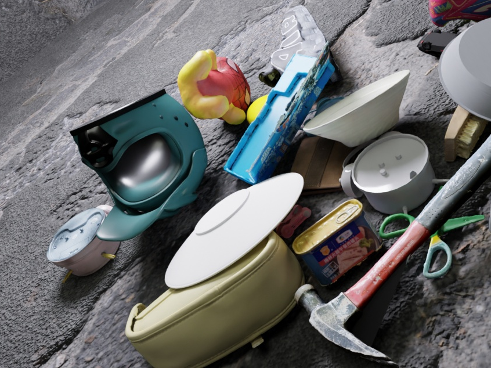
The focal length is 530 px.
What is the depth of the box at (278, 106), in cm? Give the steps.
Opposite edges: (327, 42), (241, 180)
Actual size ≈ 26.6 cm
Size in the image = √((327 − 241)² + (180 − 42)²) = 163 px
Distance from the camera = focal length × actual size / size in the image = 530 × 26.6 / 163 = 86.5 cm
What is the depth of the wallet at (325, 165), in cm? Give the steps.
Opposite edges: (323, 137), (305, 193)
Actual size ≈ 9.1 cm
Size in the image = √((323 − 305)² + (193 − 137)²) = 59 px
Distance from the camera = focal length × actual size / size in the image = 530 × 9.1 / 59 = 81.7 cm
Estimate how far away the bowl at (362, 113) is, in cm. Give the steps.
Opposite edges: (302, 130), (409, 71)
Actual size ≈ 17.9 cm
Size in the image = √((409 − 302)² + (130 − 71)²) = 122 px
Distance from the camera = focal length × actual size / size in the image = 530 × 17.9 / 122 = 77.8 cm
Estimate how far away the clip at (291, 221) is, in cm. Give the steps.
Opposite edges: (306, 207), (280, 236)
Actual size ≈ 5.6 cm
Size in the image = √((306 − 280)² + (236 − 207)²) = 39 px
Distance from the camera = focal length × actual size / size in the image = 530 × 5.6 / 39 = 76.1 cm
